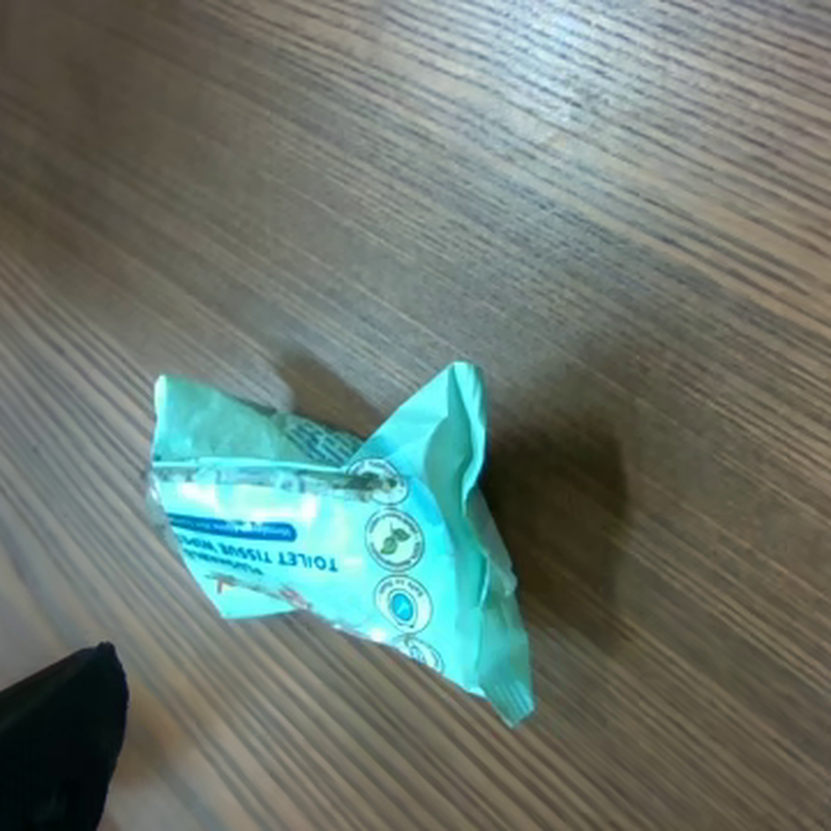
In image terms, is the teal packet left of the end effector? yep
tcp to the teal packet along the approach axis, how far 7.4 centimetres
